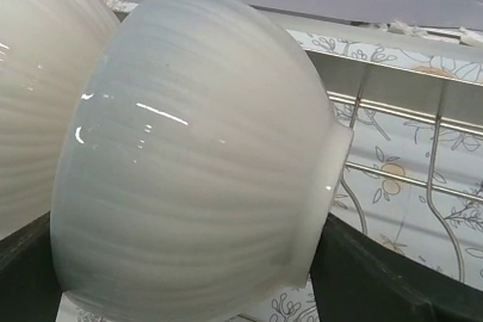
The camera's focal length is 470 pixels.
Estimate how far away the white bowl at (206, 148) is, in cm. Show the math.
Real size ≈ 7.2 cm
Edges: (70, 126), (328, 210)
Size in the image = √((328 − 70)² + (210 − 126)²) = 271 px
Depth = focal length × real size ÷ size in the image = 470 × 7.2 ÷ 271 = 12.5 cm
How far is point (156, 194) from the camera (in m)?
0.12
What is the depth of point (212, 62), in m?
0.13
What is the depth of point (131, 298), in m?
0.13
